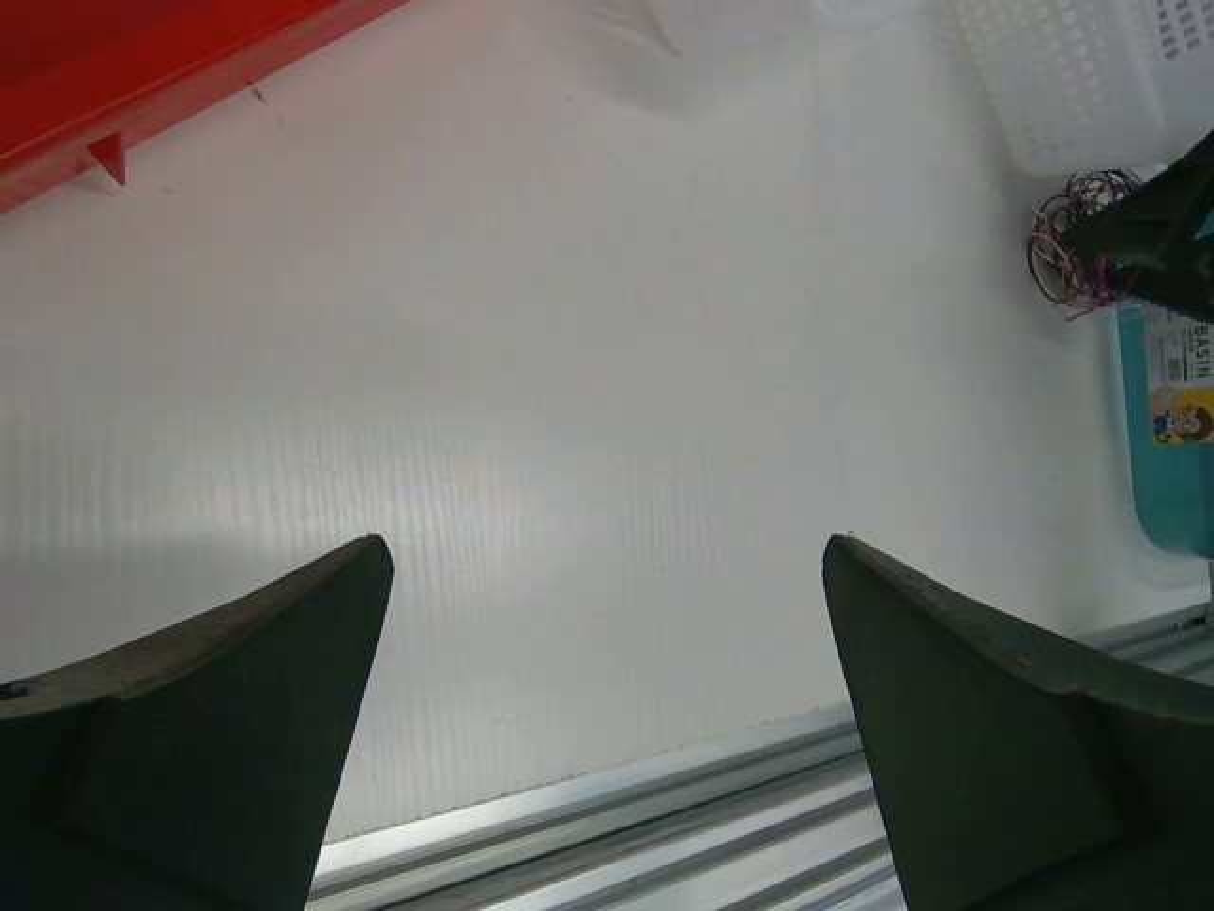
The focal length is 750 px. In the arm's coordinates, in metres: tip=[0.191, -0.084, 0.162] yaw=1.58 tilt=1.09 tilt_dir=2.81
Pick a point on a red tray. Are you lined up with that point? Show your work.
Red tray: pixel (99, 74)
Spot straight below the gripper: (389, 548)
Gap right in the image ≈ -0.095 m
Gap up in the image ≈ 0.112 m
Image right, in the arm's axes = (cos(yaw), sin(yaw)) = (cos(1.58), sin(1.58)) = (-0.009, 1.000)
Image up, in the arm's axes = (-sin(yaw), cos(yaw)) = (-1.000, -0.009)
Move = gap right × image right + gap up × image up = -0.095 × (-0.009, 1.000) + 0.112 × (-1.000, -0.009) = (-0.111, -0.096) m
Goal = tip + move = (0.191, -0.084) + (-0.111, -0.096) = (0.080, -0.180) m
Length of the move = √((-0.111)² + (-0.096)²) = 0.147 m
Lined up (within 0.02 m)? 0.147 ≥ 0.02, so no
